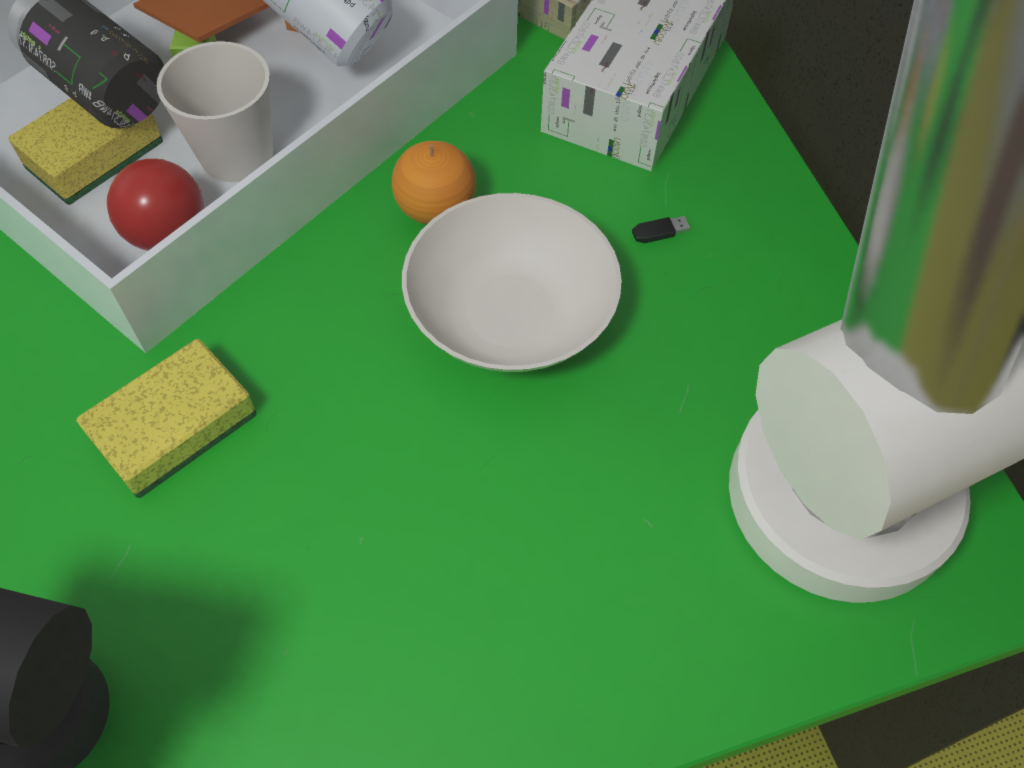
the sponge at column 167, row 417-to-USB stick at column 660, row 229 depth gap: 113 mm.
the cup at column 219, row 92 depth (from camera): 764 mm.
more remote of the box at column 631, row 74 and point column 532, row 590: The box at column 631, row 74.
